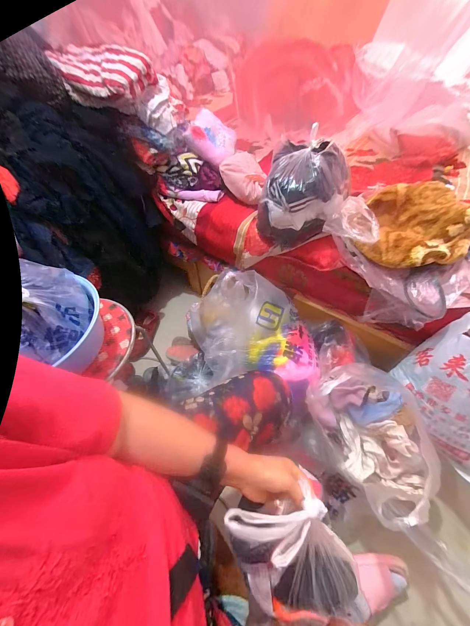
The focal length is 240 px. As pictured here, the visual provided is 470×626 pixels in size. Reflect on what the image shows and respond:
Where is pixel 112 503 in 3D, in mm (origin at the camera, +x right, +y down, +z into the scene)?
(-125, 194, 248)

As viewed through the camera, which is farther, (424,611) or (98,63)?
(98,63)

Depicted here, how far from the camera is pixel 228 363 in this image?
64.5cm

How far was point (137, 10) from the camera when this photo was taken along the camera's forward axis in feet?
4.430

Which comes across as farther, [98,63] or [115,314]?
[98,63]

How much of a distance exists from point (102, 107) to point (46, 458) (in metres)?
0.951

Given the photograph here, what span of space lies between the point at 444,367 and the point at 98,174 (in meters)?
1.074

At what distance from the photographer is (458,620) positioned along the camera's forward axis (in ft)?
1.904

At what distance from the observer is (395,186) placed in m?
0.667

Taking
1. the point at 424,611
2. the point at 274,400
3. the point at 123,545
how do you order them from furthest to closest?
the point at 424,611
the point at 274,400
the point at 123,545

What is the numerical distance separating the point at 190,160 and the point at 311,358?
29.94 inches

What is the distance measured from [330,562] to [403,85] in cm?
154.9

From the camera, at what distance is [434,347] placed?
1.905 feet

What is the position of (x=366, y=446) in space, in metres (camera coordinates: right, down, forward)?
(0.299, 0.304, 0.554)

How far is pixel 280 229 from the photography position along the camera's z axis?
0.688 m

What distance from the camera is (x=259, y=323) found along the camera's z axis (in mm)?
682

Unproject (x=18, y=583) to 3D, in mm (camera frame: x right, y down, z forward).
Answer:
(-144, 181, 162)

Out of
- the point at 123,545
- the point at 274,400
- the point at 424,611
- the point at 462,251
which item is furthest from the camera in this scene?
the point at 424,611

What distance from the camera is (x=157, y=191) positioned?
0.887 m

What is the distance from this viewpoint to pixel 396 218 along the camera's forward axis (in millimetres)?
646

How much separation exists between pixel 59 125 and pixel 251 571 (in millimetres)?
1130

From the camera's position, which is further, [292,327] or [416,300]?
[292,327]

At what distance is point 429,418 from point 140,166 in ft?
3.702
